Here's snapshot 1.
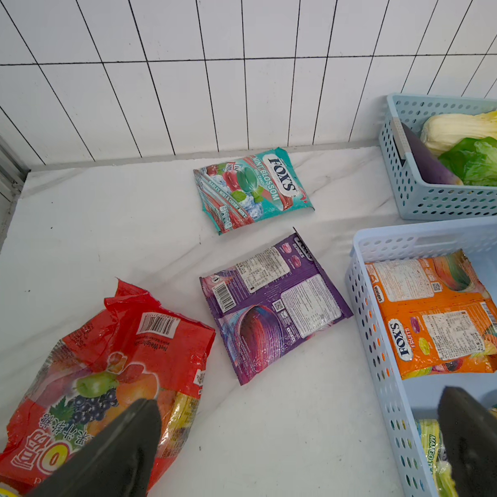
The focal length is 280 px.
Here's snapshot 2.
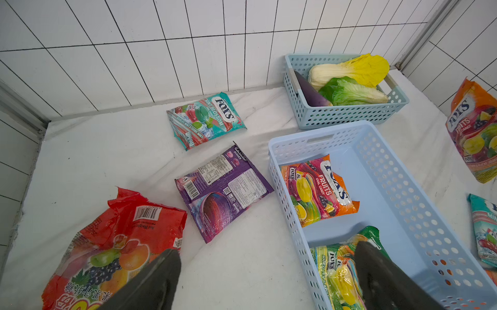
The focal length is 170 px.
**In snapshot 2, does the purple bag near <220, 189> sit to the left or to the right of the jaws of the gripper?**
left

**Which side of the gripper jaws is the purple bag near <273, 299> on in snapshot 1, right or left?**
left

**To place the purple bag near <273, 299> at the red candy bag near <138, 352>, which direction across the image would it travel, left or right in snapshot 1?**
left

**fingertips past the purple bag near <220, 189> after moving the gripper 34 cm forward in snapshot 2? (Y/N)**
Y

